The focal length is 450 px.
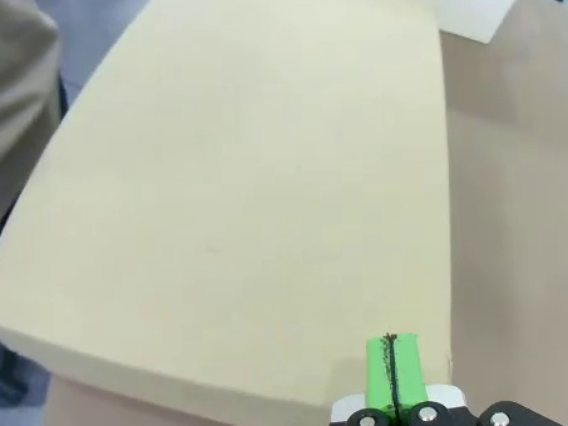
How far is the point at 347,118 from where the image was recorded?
10.18 inches

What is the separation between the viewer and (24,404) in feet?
3.437

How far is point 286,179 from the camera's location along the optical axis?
0.229m

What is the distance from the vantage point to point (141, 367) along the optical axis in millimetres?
171

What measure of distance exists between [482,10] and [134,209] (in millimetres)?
495

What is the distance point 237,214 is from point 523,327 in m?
0.260

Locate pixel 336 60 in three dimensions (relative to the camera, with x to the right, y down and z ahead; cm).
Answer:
(3.3, -10.1, 28.7)

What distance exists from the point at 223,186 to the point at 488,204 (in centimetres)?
27.5

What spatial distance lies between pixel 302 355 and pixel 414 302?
58 mm

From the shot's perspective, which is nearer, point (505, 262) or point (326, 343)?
point (326, 343)

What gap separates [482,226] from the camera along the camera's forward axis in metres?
0.377

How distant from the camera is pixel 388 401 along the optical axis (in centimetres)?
11.5

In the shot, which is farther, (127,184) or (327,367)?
(127,184)

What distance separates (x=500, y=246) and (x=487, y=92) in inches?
8.41

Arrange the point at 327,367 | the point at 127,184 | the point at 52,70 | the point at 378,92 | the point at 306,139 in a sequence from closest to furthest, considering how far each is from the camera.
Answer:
the point at 327,367, the point at 127,184, the point at 306,139, the point at 378,92, the point at 52,70

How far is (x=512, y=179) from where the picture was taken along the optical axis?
0.413m

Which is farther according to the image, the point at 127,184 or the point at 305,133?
the point at 305,133

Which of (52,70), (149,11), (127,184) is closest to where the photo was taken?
(127,184)

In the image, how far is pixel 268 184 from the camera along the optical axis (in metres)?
0.226

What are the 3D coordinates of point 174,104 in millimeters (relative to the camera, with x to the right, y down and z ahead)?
(-62, -62, 251)

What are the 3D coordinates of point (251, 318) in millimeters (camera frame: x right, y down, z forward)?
(-14, 44, 187)

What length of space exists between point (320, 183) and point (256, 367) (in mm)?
99

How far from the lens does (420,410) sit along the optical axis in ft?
0.336
